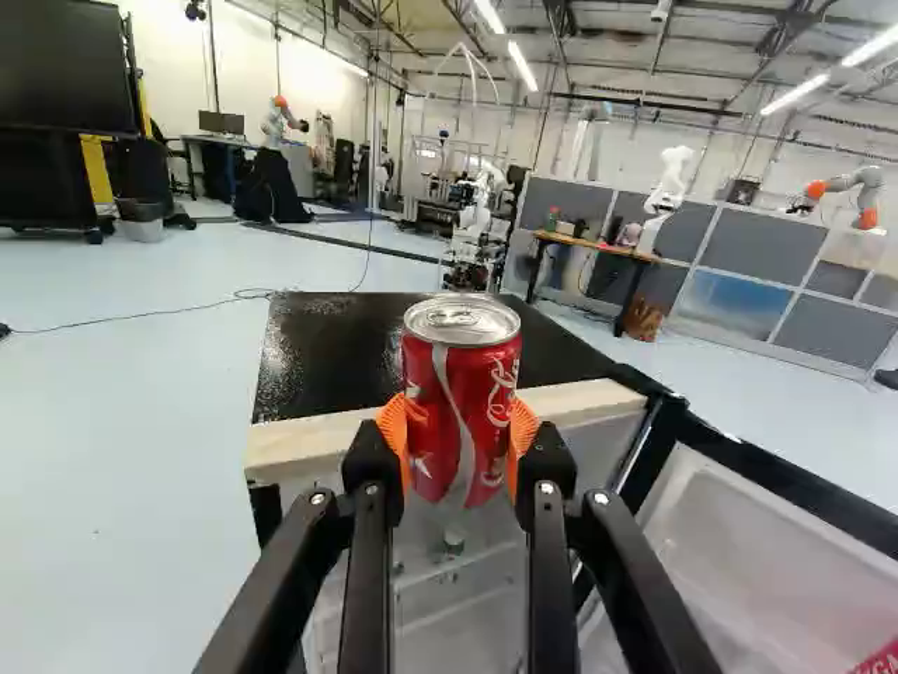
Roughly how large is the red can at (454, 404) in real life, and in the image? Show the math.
Real span ≈ 11.1 cm
Edge pixels: (443, 498), (467, 295)
Apparent span = √((467 − 443)² + (498 − 295)²) = 204 px
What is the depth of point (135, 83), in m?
2.434
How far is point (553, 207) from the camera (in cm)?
326.1
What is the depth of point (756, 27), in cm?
514.3
